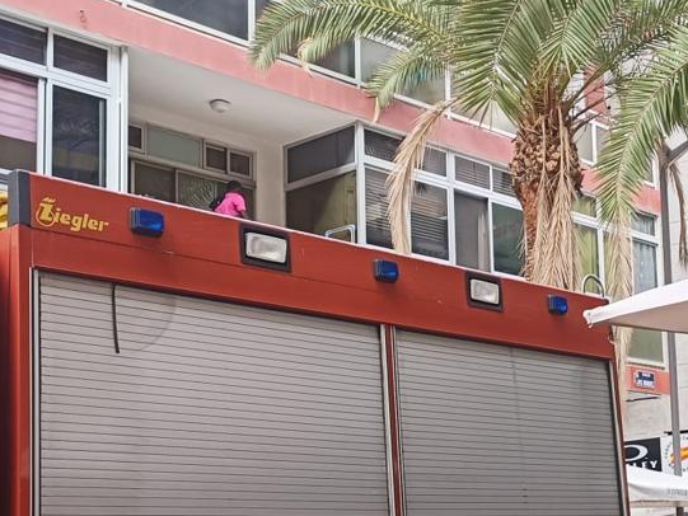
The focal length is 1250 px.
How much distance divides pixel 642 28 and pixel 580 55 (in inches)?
86.1

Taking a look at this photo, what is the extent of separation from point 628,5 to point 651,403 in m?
17.3

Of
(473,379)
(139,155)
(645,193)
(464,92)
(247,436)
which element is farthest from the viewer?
(645,193)

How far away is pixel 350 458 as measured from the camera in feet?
18.7

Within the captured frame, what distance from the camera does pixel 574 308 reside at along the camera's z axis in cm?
733

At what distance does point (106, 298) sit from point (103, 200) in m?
0.40

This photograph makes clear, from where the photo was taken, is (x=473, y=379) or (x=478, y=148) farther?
(x=478, y=148)

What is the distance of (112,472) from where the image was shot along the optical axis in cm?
478

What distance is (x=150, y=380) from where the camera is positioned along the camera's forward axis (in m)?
5.00

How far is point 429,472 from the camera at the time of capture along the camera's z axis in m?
6.09

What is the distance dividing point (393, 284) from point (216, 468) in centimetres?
145

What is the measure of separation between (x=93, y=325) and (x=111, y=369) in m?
0.18

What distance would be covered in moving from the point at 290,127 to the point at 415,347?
11204 millimetres

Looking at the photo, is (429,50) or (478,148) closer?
(429,50)

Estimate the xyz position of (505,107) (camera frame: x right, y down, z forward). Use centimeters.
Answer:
(140, -130, 1092)

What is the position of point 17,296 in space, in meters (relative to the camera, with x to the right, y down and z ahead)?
(-1.22, 0.15, 4.66)

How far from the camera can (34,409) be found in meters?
4.58

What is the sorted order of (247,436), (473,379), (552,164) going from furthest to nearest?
(552,164) → (473,379) → (247,436)

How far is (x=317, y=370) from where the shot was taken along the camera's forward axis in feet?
18.6

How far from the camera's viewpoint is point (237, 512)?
5.18 metres

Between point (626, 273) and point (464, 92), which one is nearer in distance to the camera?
point (464, 92)

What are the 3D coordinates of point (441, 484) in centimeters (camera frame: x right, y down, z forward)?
(49, 113, 613)

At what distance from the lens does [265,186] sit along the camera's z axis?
1760 centimetres
